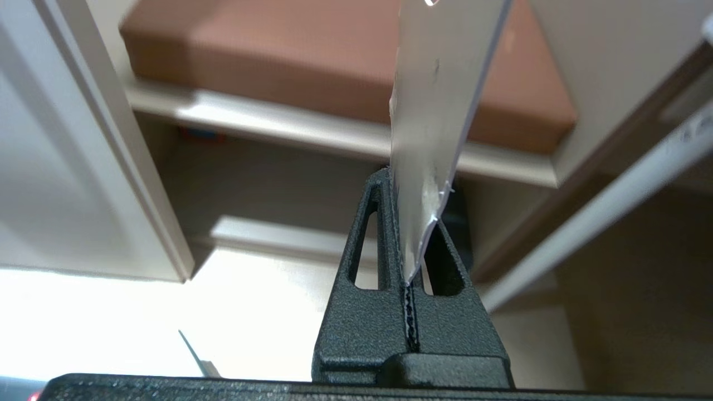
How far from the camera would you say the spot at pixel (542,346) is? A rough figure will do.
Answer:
approx. 87cm
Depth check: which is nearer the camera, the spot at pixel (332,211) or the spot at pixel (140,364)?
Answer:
the spot at pixel (140,364)
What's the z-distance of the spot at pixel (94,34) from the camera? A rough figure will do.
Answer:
approx. 37cm
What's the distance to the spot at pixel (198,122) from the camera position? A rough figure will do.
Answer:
approx. 53cm
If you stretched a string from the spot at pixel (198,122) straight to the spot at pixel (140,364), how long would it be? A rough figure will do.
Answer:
approx. 51cm
